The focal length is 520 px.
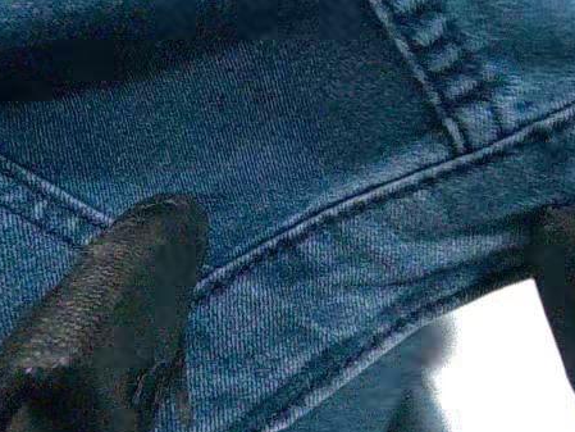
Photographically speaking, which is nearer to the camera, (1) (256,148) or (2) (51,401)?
(2) (51,401)

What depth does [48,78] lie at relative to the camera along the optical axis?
3.71 inches

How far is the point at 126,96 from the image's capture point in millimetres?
100

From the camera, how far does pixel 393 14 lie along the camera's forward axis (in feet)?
0.287

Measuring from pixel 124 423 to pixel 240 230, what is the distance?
0.153 feet

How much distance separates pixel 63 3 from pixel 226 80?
3.0cm

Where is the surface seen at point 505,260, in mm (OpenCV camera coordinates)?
(44, 9, 103)

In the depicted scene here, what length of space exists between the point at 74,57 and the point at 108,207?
30mm

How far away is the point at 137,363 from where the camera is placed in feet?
0.236

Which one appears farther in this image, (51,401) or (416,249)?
(416,249)

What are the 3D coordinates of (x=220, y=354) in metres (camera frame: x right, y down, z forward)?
(-0.013, 0.027, 0.107)

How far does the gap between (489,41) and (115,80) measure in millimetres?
69

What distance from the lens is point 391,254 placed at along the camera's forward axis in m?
0.104

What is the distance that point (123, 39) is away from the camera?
0.089 meters

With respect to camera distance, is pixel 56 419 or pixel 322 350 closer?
pixel 56 419

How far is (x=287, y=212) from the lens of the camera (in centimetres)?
10.7

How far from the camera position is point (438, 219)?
0.332 feet

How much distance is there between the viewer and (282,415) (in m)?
0.111

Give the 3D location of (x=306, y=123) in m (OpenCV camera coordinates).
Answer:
(0.004, -0.018, 0.102)

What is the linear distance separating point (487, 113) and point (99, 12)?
6.9cm

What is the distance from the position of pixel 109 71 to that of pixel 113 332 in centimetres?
5.2
